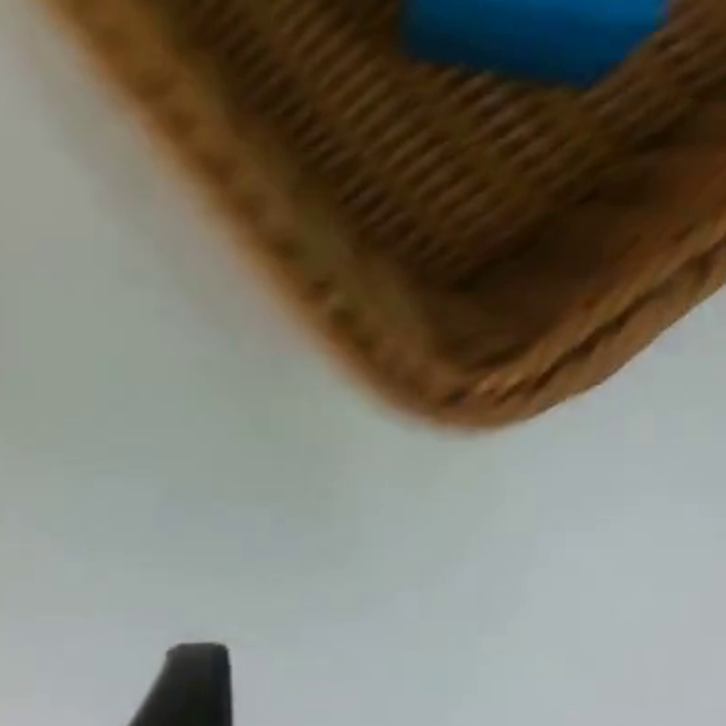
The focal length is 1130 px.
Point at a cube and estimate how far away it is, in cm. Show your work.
Pixel: (537, 6)
Edge pixels: (402, 15), (666, 15)
Size in pixels = 666 - 402 = 264 px
Physical size ≈ 5.6 cm
Distance = focal length · physical size / size in pixels = 1130 · 5.6 / 264 = 24.0 cm
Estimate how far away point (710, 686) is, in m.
0.309
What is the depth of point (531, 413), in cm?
24.0
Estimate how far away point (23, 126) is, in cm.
30.3
